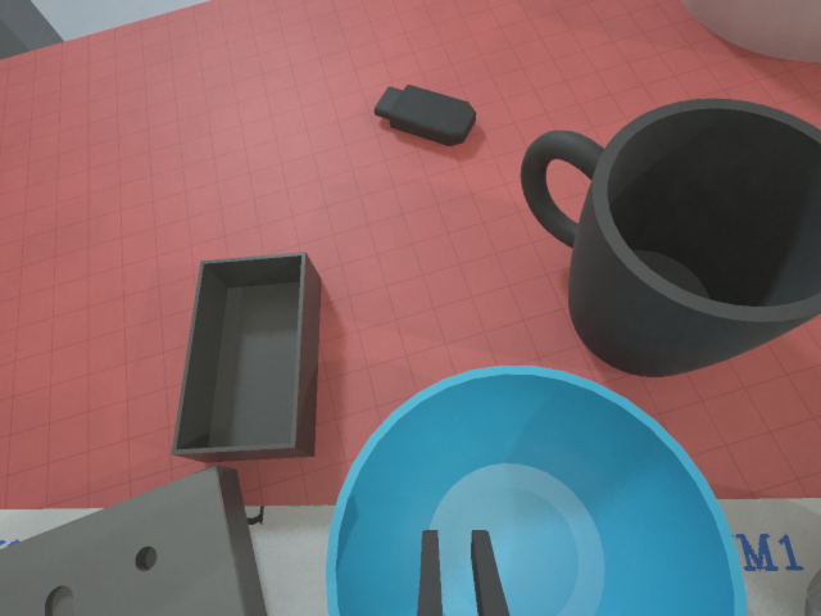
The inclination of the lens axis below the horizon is 66 deg.
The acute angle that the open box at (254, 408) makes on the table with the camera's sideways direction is 88 deg.
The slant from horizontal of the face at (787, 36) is 76 deg.
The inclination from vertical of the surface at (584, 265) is 3 deg.
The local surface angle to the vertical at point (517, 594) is 90 deg.
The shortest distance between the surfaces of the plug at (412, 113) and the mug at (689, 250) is 2 in.
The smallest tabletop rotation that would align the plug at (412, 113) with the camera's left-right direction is 27 deg.
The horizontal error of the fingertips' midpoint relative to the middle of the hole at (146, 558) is 4 in.
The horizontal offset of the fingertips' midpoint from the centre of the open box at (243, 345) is 4 in.
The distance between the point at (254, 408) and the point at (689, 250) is 8 in.
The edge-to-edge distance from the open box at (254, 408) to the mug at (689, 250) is 4 in.
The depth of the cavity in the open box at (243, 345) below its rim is 1 in.
